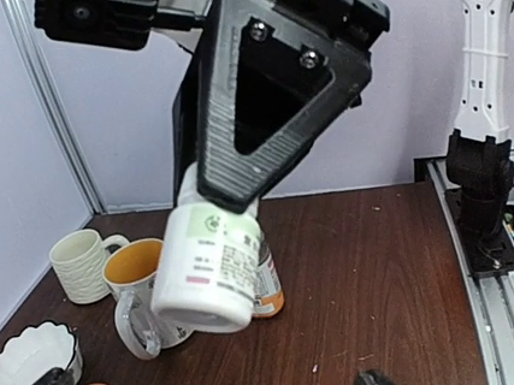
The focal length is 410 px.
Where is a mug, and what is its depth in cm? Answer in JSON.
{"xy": [81, 268], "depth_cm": 58.2}
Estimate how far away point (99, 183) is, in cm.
92.5
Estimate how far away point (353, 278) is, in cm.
49.9
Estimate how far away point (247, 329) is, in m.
0.481
